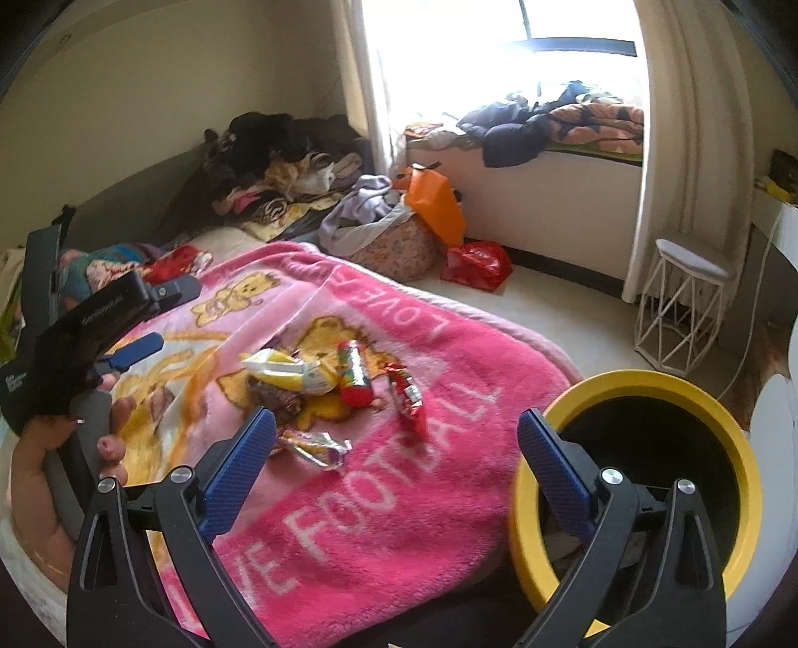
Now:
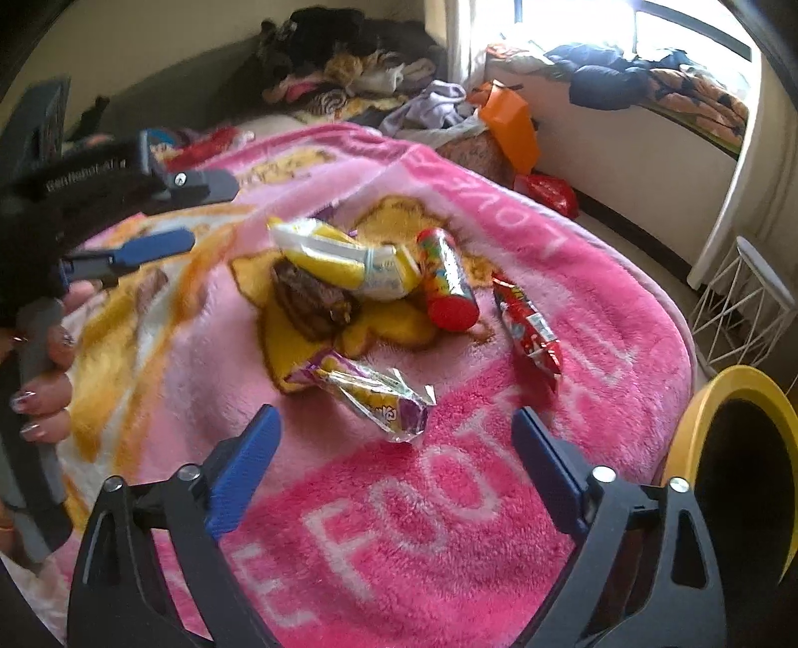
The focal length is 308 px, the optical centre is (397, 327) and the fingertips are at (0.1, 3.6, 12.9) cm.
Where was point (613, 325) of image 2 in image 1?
[480, 377]
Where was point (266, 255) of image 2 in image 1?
[241, 373]
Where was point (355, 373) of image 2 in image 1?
[302, 437]
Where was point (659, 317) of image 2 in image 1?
[527, 359]
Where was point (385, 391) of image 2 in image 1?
[319, 444]
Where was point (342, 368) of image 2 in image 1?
[295, 435]
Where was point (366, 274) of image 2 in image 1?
[305, 380]
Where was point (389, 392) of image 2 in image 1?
[321, 444]
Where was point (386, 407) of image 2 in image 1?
[320, 453]
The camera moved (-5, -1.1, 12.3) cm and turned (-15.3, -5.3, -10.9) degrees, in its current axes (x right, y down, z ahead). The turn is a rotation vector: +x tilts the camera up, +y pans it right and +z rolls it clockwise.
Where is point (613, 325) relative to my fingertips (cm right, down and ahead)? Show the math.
In image 1: (480, 377)
Lens distortion: too large to triangulate
Depth by eye: about 19.1 cm
Right of the camera: about 16.4 cm
Down from the camera: about -0.2 cm
From the fingertips = (right, down, depth) - fingertips = (16.4, -0.2, 19.1) - (0.1, 3.6, 12.9) = (16.3, -3.8, 6.2) cm
Between the fingers? no
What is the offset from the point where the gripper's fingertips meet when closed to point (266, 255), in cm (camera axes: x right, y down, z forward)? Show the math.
In image 1: (241, 373)
Lens distortion: too large to triangulate
Depth by eye: about 26.0 cm
Right of the camera: about -12.1 cm
Down from the camera: about -6.6 cm
From the fingertips = (right, down, depth) - fingertips = (-12.1, -6.6, 26.0) - (0.1, 3.6, 12.9) = (-12.2, -10.2, 13.1) cm
Between the fingers? no
